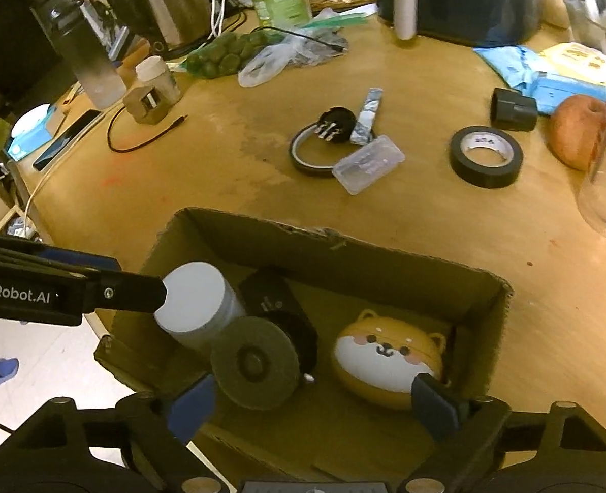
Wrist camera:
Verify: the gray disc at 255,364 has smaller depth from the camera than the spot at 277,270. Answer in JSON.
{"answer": true}

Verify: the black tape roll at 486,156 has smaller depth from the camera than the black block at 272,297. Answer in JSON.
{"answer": false}

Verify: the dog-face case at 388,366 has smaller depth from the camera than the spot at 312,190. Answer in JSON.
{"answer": true}

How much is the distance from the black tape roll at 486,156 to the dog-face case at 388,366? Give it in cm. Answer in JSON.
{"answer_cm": 25.1}

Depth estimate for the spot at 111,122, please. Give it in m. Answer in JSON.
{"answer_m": 0.575}

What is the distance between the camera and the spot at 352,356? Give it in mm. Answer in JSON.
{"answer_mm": 214}

